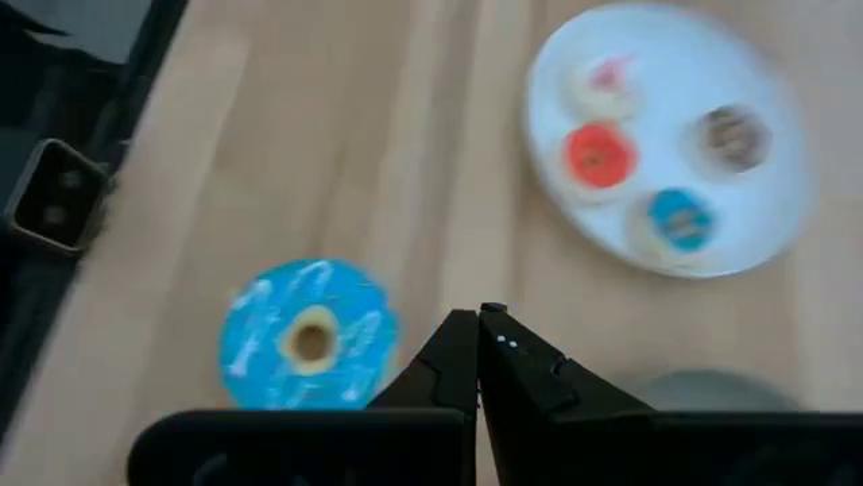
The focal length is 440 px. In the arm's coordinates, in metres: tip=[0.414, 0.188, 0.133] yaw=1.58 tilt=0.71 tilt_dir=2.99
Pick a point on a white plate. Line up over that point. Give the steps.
White plate: at (776, 223)
Spot straight below the gripper: (422, 360)
Gap right in the image ≈ 0.231 m
Gap up in the image ≈ 0.087 m
Image right, in the arm's axes = (cos(yaw), sin(yaw)) = (cos(1.58), sin(1.58)) = (-0.009, 1.000)
Image up, in the arm's axes = (-sin(yaw), cos(yaw)) = (-1.000, -0.009)
Move = gap right × image right + gap up × image up = 0.231 × (-0.009, 1.000) + 0.087 × (-1.000, -0.009) = (-0.089, 0.230) m
New position = tip + move = (0.414, 0.188) + (-0.089, 0.230) = (0.325, 0.418) m
Distance to move = √((-0.089)² + 0.230²) = 0.247 m
Lined up already (within 0.02 m)? 0.247 ≥ 0.02, so no
